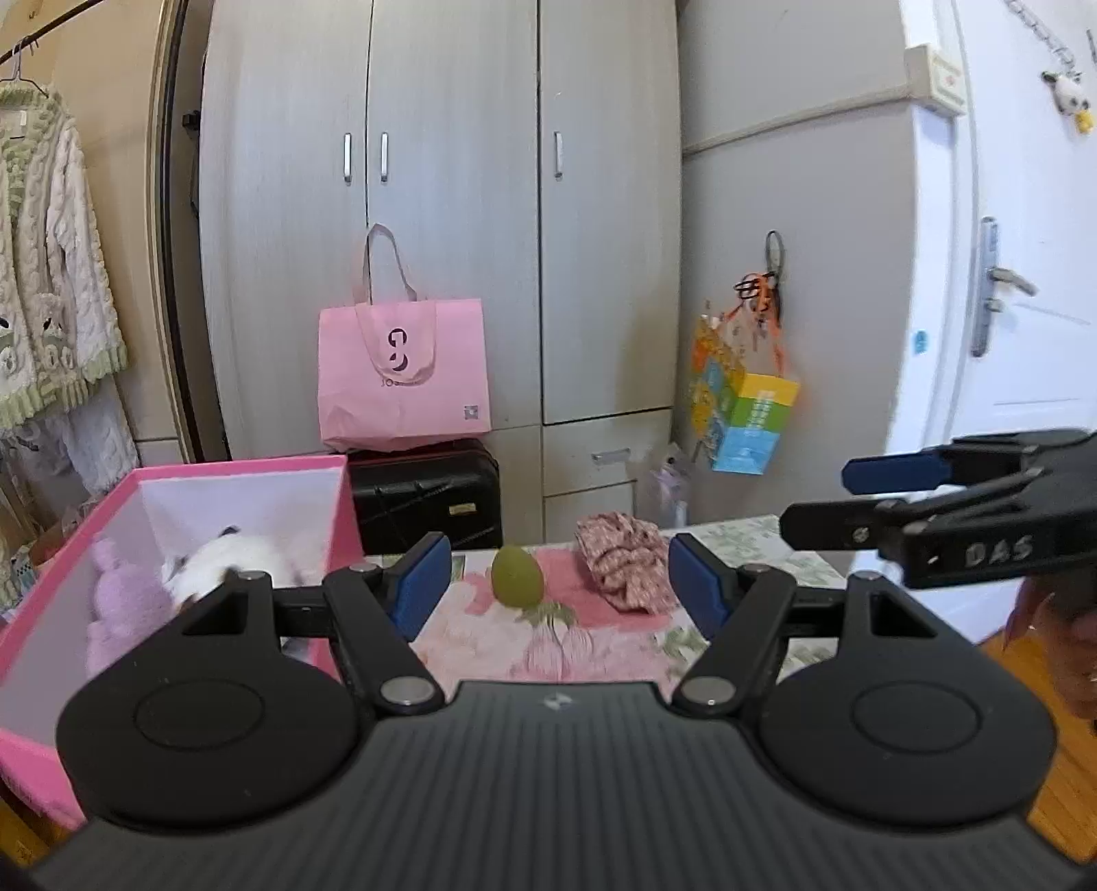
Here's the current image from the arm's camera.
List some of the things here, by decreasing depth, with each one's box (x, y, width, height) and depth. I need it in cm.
white door: [540, 0, 142, 424]; 102.3 cm
white wardrobe: [200, 0, 481, 543]; 94.8 cm
pink shopping bag: [318, 223, 173, 229]; 89.8 cm
black suitcase: [348, 440, 155, 114]; 88.6 cm
white door: [367, 0, 174, 429]; 87.6 cm
white door: [200, 0, 171, 459]; 80.8 cm
colorful gift bag: [690, 301, 109, 174]; 79.5 cm
crumpled patterned cloth: [577, 512, 102, 102]; 37.3 cm
white plush toy: [162, 526, 138, 85]; 21.9 cm

